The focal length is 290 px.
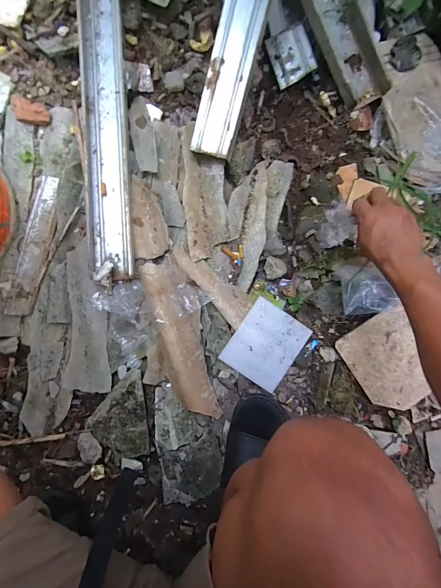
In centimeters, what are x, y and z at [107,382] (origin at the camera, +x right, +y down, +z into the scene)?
(-20.5, 15.9, 52.4)

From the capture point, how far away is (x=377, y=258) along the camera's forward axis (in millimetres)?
402

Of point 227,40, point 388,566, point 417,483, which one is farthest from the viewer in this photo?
point 417,483

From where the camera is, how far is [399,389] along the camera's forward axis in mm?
533

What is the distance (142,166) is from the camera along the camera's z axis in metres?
0.540

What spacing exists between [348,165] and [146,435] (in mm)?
623

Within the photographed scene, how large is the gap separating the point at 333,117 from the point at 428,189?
8.79 inches

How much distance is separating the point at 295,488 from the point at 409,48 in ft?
2.374

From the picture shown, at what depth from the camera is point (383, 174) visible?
556 mm

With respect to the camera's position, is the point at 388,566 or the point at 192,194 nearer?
the point at 388,566

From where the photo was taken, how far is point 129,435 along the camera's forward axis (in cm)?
50.6

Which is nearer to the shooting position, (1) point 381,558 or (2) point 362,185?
(1) point 381,558

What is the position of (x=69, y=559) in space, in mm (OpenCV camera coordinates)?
(-155, 272, 297)

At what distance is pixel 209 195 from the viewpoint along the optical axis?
0.562 meters

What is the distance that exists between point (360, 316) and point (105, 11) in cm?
75.1

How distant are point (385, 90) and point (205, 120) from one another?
1.065ft

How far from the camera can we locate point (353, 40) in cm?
51.6

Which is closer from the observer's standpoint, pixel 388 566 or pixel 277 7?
pixel 388 566

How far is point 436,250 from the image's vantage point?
1.830 feet

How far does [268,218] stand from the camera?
23.16 inches

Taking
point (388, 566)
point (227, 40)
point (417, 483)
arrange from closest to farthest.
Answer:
point (388, 566)
point (227, 40)
point (417, 483)

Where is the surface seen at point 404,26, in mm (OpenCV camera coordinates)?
(347, -505, 546)

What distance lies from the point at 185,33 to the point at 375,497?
0.766m
